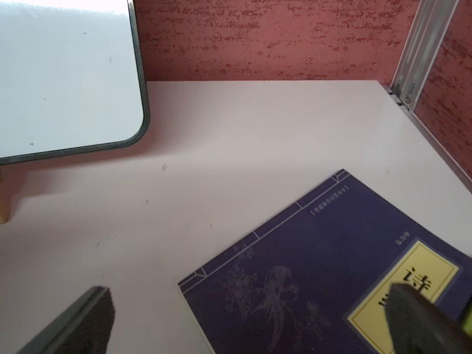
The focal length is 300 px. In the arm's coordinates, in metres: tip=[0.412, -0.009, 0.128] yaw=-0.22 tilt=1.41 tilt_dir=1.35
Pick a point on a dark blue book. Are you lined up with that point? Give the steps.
Dark blue book: pixel (307, 287)
Where the gripper would land if lowered straight down: below the picture
Offset right in the picture: about 0.042 m
Offset up in the picture: about 0.064 m
Picture right, in the arm's axes = (cos(yaw), sin(yaw)) = (cos(-0.22), sin(-0.22)) = (0.976, -0.218)
Picture up, in the arm's axes = (-sin(yaw), cos(yaw)) = (0.218, 0.976)
Move = offset right * picture right + offset up * picture up = 0.042 * (0.976, -0.218) + 0.064 * (0.218, 0.976) = (0.055, 0.053) m
New position = tip + move = (0.412, -0.009) + (0.055, 0.053) = (0.467, 0.044) m
Length of the move = sqrt(0.055^2 + 0.053^2) = 0.076 m
Lined up (within 0.02 m)? 0.076 >= 0.02, so no
